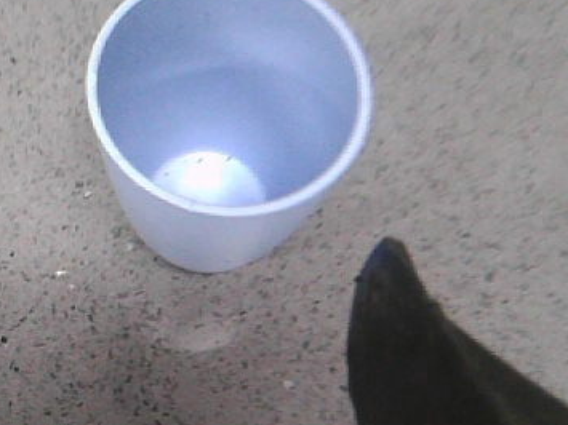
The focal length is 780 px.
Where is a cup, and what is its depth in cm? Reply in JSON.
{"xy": [229, 98], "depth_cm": 28.8}
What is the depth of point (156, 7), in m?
0.233
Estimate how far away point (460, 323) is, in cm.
29.7
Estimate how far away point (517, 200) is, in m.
0.317
